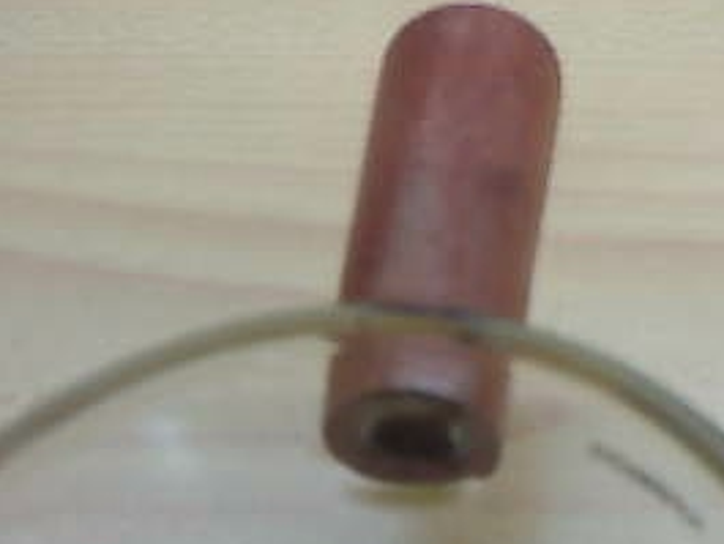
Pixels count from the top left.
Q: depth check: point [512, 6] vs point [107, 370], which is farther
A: point [512, 6]
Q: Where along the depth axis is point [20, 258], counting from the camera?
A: 16.7 centimetres
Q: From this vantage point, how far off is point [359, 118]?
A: 17.9 centimetres
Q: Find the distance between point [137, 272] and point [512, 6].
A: 7.3 centimetres
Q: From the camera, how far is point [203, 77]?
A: 18.8 centimetres
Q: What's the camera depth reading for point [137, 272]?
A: 16.3 centimetres
